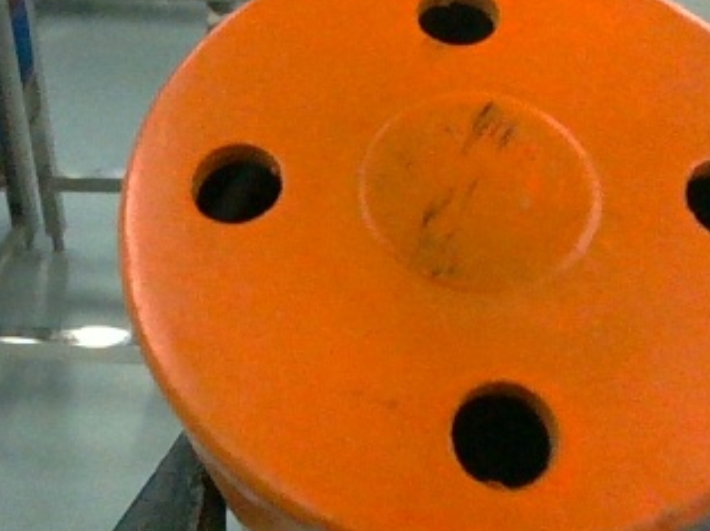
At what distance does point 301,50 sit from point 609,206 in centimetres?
2.6

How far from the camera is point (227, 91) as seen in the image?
0.067 m

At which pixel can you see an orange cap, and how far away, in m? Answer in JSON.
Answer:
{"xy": [487, 265], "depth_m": 0.068}

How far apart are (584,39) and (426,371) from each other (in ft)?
0.090

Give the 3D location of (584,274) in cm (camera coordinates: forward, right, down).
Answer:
(6.8, 1.7, 0.1)

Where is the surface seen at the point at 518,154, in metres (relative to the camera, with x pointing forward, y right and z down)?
(0.068, 0.012, -0.008)

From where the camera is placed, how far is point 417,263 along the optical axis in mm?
68

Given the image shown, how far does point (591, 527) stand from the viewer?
0.066m

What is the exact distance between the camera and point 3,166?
185.5 cm

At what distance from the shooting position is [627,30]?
0.224ft

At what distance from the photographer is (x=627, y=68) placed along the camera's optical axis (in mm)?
68

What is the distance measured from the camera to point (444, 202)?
68mm

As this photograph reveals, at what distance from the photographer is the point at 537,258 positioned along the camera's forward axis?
0.068m

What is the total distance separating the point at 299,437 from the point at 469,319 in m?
0.015
